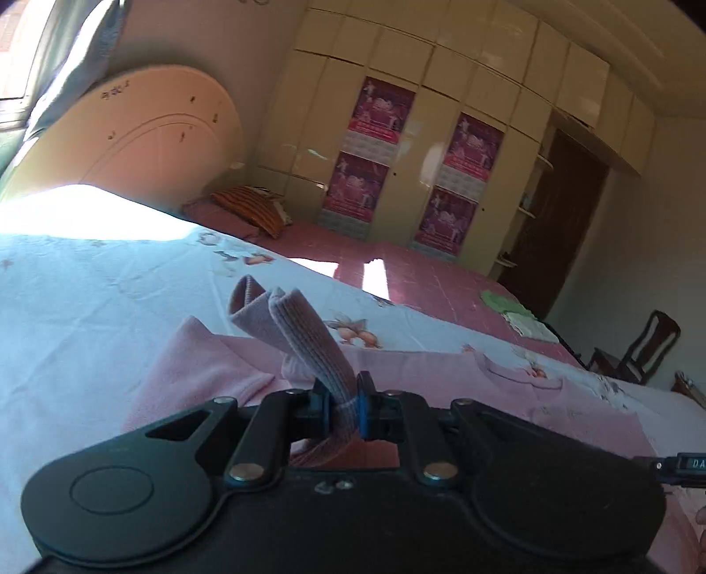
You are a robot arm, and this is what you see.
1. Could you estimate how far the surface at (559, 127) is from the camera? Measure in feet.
8
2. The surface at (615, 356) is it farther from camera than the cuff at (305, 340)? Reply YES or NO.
YES
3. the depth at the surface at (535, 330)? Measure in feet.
5
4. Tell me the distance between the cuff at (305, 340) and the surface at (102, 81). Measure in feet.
3
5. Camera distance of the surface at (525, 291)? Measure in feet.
10
